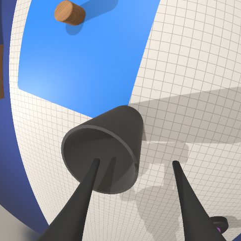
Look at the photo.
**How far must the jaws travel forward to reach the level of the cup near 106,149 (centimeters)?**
6.1cm from the fingertips.

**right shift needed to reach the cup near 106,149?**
Nope.

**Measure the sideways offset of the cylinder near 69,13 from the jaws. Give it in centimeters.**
Best guess: 9.3cm to the left.

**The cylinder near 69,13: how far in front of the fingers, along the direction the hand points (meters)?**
0.100m in the pointing direction.

